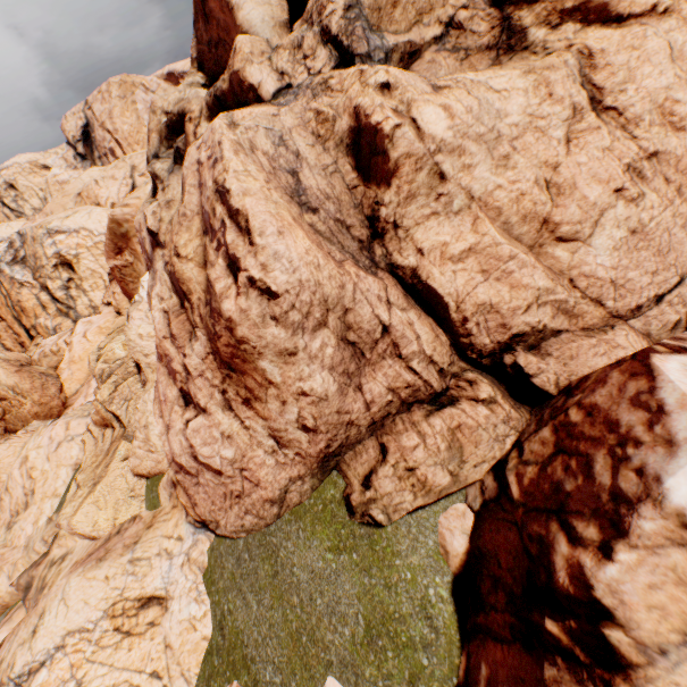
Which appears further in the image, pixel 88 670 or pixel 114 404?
pixel 114 404

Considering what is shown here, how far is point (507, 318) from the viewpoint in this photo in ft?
18.2

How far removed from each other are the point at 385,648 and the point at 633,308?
6.14 meters

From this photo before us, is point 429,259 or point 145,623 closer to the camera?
point 429,259

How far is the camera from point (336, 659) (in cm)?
557

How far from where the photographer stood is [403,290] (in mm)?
6033

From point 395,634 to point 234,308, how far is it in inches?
208

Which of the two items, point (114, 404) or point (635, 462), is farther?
point (114, 404)

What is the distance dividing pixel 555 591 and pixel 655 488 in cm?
139

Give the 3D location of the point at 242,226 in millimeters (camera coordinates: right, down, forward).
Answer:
(-1428, -1655, 5089)

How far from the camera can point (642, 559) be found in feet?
10.9

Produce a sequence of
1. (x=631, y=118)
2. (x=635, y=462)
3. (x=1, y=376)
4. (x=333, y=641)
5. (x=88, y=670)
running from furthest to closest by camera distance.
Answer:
(x=1, y=376), (x=88, y=670), (x=333, y=641), (x=631, y=118), (x=635, y=462)

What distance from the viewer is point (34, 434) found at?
1520 centimetres

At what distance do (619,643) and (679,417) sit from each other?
7.05ft

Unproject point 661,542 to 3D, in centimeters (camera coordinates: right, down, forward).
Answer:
(281, 175, 326)

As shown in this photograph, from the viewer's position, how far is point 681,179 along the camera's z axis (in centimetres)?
510

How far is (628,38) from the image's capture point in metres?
4.97

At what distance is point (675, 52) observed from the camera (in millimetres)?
4923

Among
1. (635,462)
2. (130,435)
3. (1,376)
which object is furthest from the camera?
(1,376)

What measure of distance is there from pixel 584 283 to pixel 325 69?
541 centimetres

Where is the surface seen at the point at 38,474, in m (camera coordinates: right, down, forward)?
(-12.00, 5.11, 14.19)

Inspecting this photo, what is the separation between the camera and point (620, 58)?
5.02 m

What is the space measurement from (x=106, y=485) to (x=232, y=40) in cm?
1157
